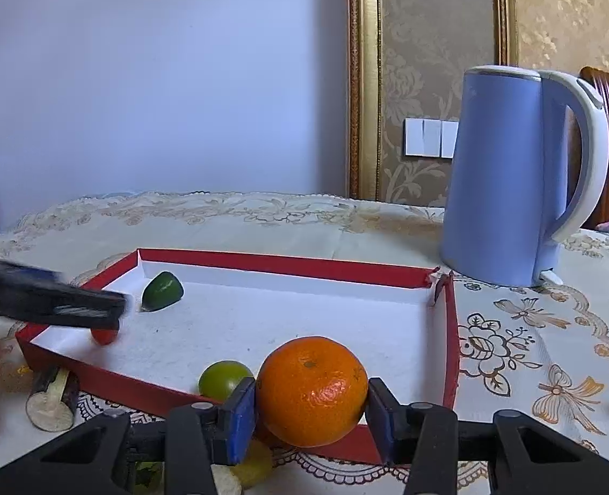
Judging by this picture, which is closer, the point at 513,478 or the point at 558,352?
the point at 513,478

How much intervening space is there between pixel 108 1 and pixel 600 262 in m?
1.314

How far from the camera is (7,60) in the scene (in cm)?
95.7

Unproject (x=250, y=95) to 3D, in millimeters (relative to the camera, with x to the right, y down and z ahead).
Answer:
(-141, -401, 996)

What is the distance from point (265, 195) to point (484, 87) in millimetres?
472

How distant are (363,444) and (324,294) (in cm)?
19.7

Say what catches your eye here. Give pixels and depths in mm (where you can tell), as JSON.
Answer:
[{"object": "orange mandarin", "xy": [312, 392], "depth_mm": 119}, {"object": "cherry tomato", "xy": [104, 336]}, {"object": "red tray", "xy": [273, 262], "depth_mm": 386}, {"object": "yellow-green fruit", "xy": [257, 465], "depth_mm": 177}, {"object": "round green fruit", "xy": [225, 379]}, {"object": "blue kettle", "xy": [515, 175], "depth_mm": 367}]

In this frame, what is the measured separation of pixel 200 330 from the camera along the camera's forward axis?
1.071 ft

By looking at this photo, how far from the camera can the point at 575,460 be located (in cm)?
5.7

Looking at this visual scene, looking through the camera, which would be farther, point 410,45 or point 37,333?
point 410,45

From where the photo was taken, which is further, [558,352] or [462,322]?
[462,322]

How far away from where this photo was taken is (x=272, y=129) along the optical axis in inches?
40.34

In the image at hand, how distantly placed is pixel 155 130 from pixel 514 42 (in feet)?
3.178

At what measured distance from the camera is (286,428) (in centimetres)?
11.9

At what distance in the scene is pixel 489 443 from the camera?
7.8cm

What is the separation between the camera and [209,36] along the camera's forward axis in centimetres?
94.7

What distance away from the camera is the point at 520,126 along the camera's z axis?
35.1 centimetres

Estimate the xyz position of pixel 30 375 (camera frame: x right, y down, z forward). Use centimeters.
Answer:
(-22.8, 9.8, 26.3)
